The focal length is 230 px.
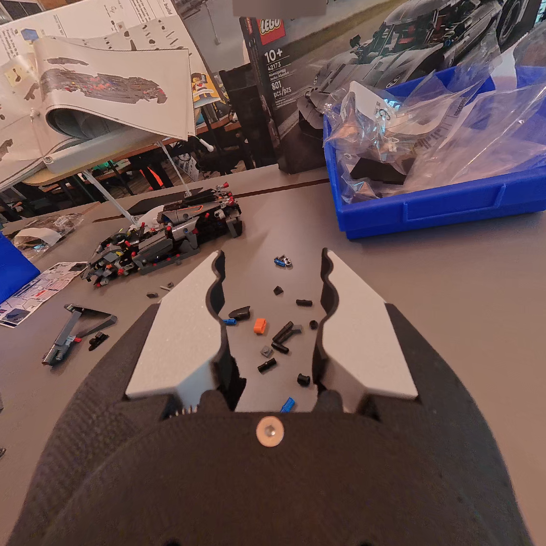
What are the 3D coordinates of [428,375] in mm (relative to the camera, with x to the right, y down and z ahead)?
(44, 29, 65)

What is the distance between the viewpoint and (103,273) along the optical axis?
376 millimetres

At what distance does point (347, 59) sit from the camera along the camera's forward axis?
0.37 metres

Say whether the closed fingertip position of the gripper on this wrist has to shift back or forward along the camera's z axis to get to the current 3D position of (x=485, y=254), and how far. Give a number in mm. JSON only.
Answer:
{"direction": "forward", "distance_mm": 59}

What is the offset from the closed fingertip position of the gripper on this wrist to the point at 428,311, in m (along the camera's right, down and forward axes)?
(0.126, 0.046, 0.035)

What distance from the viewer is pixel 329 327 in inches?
3.15

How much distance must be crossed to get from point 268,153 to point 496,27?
2.869 feet

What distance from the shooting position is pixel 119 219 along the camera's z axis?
0.65m

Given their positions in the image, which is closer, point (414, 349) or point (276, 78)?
point (414, 349)

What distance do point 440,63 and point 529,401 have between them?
47.0 cm

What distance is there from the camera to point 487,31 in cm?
32.6

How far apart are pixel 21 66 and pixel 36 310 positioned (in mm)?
413

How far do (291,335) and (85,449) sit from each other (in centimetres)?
17.0

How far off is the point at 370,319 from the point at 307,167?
48.3 centimetres

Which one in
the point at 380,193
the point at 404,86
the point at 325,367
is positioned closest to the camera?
the point at 325,367

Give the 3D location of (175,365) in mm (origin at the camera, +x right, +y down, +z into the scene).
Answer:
(-29, 27, 67)

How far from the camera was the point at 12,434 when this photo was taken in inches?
8.51

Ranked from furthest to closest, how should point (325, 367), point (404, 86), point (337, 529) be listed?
point (404, 86) > point (325, 367) > point (337, 529)

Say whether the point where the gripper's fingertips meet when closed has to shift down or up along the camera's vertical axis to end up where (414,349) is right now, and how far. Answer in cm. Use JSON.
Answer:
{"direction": "down", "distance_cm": 3.9}

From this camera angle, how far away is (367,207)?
0.23 metres

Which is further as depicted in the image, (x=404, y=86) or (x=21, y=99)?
(x=21, y=99)

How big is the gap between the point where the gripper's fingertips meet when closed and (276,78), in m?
0.41

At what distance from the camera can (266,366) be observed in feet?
0.62

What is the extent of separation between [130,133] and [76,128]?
78mm

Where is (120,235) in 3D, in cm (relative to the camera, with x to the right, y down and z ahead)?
(-26.7, -6.6, 40.0)

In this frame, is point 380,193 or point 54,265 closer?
point 380,193

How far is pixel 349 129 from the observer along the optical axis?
24.7 centimetres
